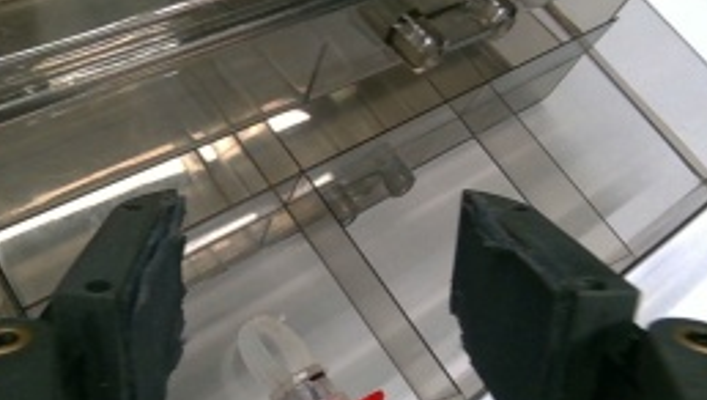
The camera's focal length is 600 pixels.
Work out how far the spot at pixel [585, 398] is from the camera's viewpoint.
Roughly 82mm.
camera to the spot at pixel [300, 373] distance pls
Looks like 129mm.
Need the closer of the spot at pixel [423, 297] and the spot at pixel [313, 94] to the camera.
Pretty sure it's the spot at pixel [313, 94].
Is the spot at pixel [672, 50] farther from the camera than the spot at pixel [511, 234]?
yes
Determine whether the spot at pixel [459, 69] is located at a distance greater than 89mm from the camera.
yes
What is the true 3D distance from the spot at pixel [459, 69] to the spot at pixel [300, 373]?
Just about 109mm.
